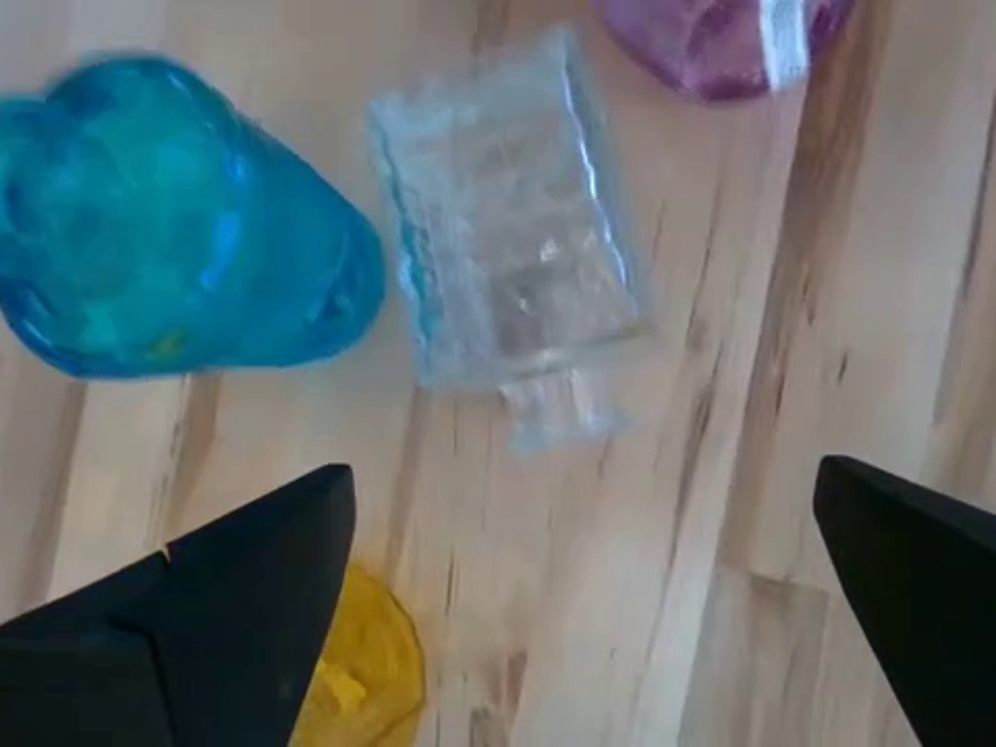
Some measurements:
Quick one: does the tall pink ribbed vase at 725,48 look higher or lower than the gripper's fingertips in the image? higher
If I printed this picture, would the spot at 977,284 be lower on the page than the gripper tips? no
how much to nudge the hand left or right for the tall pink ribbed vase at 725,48 33 mm to the right
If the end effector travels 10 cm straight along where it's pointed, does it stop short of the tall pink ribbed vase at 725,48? no
